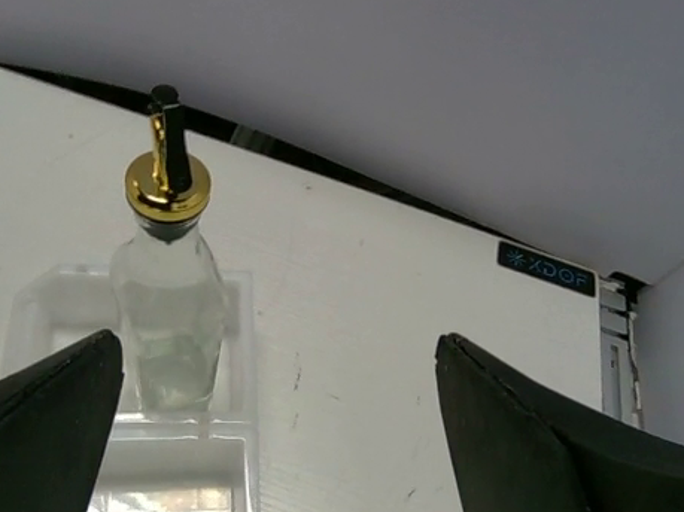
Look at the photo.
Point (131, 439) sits 0.35 m from the camera.
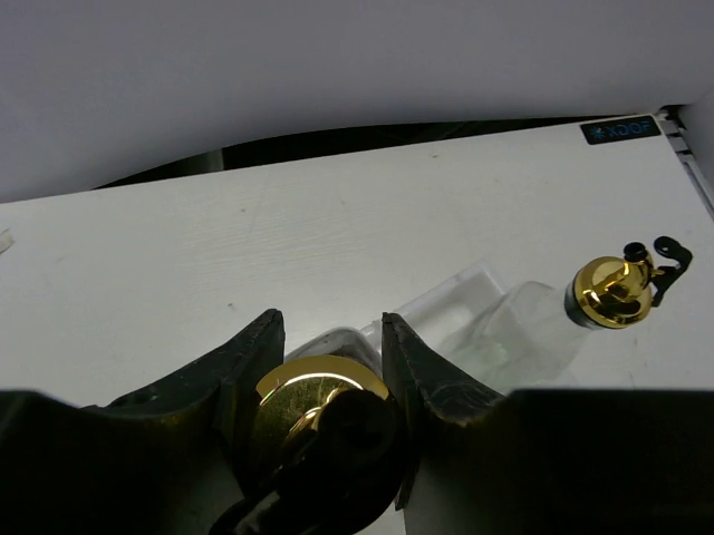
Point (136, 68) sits 0.41 m from the camera.
